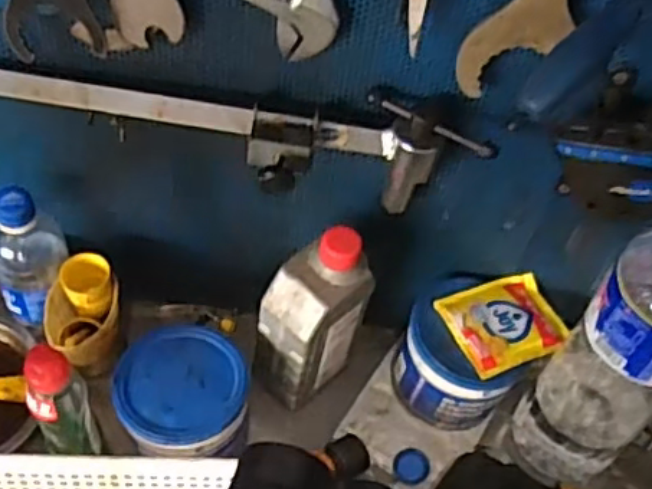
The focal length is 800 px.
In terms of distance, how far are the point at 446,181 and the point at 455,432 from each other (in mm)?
225

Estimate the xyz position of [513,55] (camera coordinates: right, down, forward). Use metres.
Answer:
(0.119, -0.120, 0.537)

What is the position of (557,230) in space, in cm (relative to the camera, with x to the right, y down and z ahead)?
(19.1, -0.9, 67.9)

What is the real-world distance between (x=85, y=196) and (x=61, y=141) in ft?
0.167

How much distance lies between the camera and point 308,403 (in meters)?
0.706

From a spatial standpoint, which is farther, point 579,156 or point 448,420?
point 448,420

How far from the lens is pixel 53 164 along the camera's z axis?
65.8 cm

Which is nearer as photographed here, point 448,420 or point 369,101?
point 369,101

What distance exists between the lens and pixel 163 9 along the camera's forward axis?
0.514 m

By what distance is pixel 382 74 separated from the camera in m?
0.561

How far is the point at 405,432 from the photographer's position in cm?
69.9

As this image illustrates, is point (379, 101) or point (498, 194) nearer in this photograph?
point (379, 101)

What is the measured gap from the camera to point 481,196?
2.128 feet

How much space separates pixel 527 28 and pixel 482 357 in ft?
0.864

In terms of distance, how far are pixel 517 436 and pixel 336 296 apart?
0.233 m

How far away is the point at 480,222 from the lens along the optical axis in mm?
665

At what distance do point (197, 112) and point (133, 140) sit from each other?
0.103m

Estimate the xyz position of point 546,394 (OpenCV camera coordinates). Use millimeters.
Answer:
(196, 136, 718)

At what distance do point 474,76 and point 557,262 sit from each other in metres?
0.230

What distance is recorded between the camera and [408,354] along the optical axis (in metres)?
0.675

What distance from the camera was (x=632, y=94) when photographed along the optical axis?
0.544 metres
